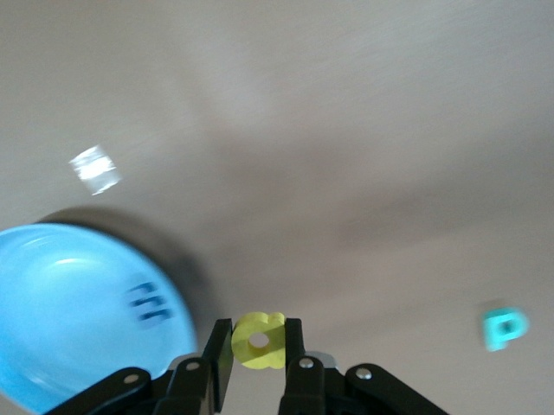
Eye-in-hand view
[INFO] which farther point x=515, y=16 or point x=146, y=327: point x=146, y=327
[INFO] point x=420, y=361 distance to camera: 27.2 centimetres
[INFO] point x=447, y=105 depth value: 21.1 centimetres
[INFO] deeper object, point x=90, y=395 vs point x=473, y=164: point x=473, y=164
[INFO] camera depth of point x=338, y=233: 24.5 centimetres
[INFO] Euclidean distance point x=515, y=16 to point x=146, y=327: 33.6 centimetres
